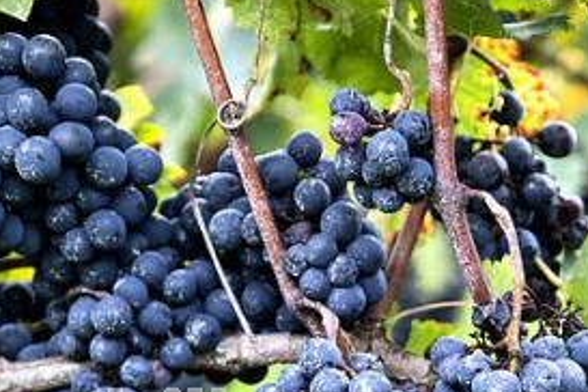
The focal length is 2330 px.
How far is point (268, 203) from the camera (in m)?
0.98
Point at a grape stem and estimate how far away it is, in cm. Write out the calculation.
Pixel: (518, 272)
Edge pixels: (494, 197), (515, 362)
Apparent span = √((515 − 494)² + (362 − 197)²) = 166 px
Real span ≈ 6.7 cm
Distance = focal length × real span / apparent span = 2330 × 6.7 / 166 = 94.0 cm
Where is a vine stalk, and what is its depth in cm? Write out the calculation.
Pixel: (401, 259)
Edge pixels: (380, 319), (421, 203)
Apparent span = √((421 − 380)² + (319 − 203)²) = 123 px
Real span ≈ 5.4 cm
Distance = focal length × real span / apparent span = 2330 × 5.4 / 123 = 102.3 cm
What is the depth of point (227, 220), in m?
0.99
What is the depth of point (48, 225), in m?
1.00
